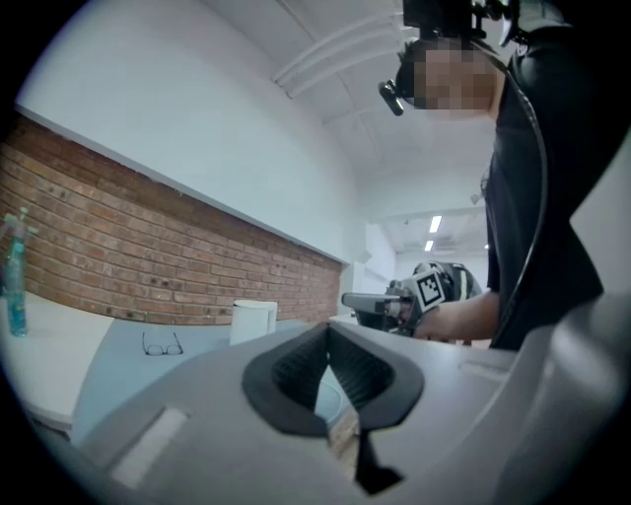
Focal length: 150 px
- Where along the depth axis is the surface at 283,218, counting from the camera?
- 105.9 cm
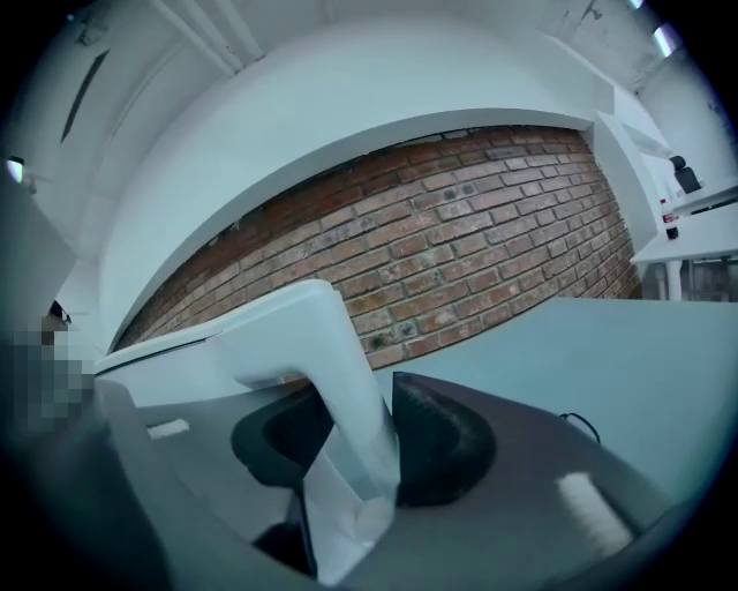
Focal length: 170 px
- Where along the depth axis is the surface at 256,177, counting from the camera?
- 44.0 cm
